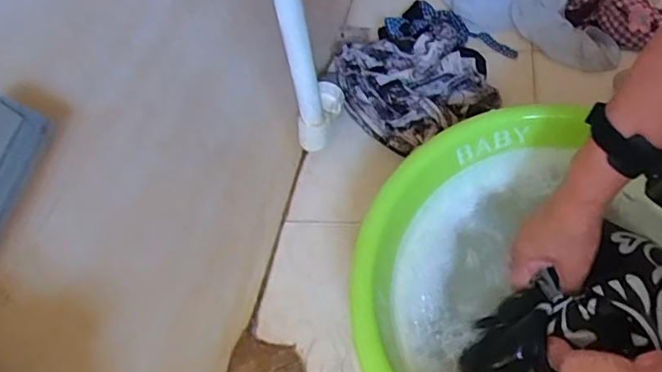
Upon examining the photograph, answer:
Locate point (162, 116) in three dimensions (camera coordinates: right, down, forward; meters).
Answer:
(-0.126, -0.057, 0.461)

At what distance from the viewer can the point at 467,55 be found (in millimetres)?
670

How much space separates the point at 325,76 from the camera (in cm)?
72.2

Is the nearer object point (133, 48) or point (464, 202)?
point (133, 48)

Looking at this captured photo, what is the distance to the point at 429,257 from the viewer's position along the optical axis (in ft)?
1.737

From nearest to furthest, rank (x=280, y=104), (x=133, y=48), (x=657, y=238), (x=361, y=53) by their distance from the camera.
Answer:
(x=133, y=48), (x=657, y=238), (x=280, y=104), (x=361, y=53)

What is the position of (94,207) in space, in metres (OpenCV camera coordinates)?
(-0.144, 0.011, 0.393)

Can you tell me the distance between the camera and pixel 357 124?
712 mm

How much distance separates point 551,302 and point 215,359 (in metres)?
0.304

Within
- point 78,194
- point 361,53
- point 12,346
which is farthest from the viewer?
point 361,53

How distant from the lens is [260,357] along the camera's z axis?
0.569 meters

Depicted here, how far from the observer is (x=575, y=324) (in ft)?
1.406

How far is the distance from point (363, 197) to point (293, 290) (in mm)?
132

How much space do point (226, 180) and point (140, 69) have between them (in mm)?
152

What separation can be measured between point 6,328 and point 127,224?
10.6 centimetres

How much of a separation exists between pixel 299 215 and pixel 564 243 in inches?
12.57

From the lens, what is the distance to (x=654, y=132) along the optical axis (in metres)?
0.360

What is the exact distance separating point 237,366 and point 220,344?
30 millimetres

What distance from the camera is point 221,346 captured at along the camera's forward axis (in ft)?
1.819

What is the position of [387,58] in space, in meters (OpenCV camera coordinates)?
(0.075, -0.167, 0.696)

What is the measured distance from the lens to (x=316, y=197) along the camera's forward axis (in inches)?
26.46

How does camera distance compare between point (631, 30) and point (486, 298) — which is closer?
point (486, 298)

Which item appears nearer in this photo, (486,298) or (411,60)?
(486,298)
